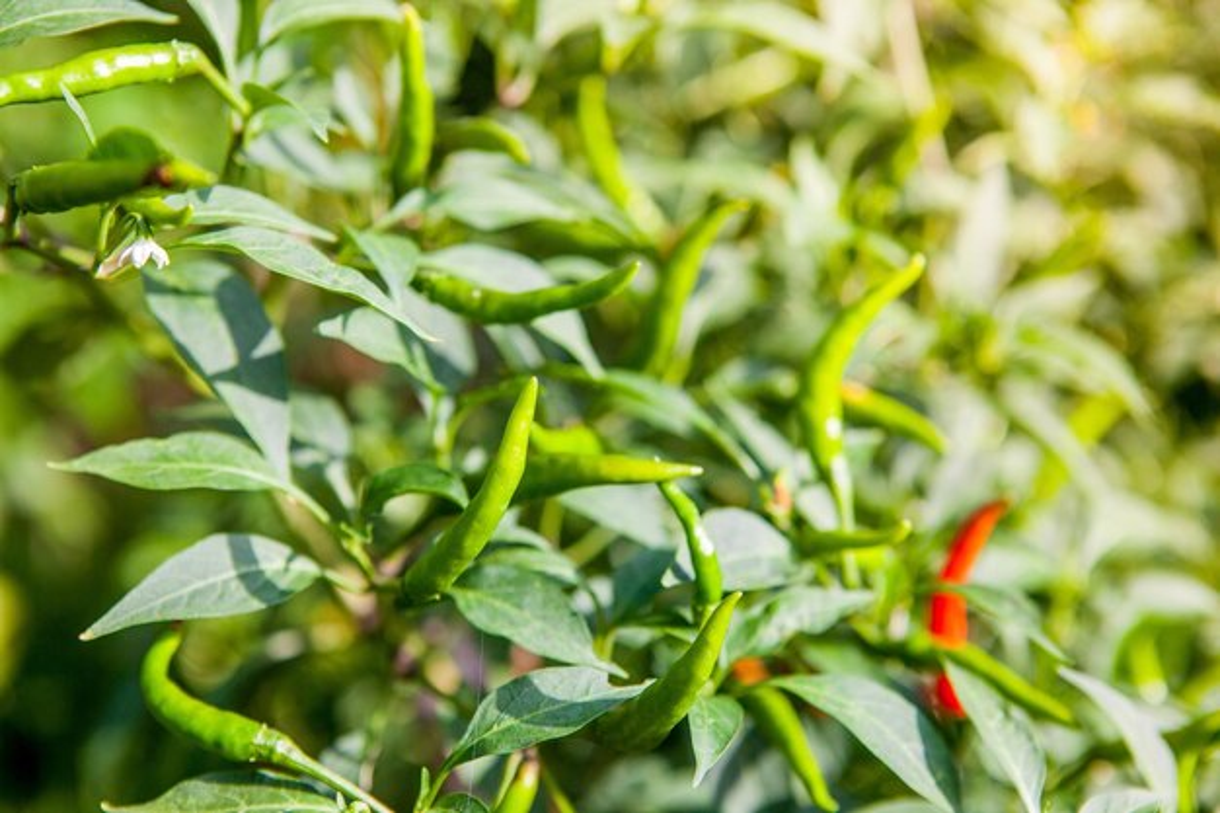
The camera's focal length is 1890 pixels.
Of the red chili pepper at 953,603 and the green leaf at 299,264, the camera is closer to the green leaf.
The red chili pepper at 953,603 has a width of 0.009 m.
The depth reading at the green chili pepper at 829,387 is 0.490 m.
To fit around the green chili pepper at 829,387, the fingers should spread 0.010 m.
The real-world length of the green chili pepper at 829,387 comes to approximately 0.073 m.
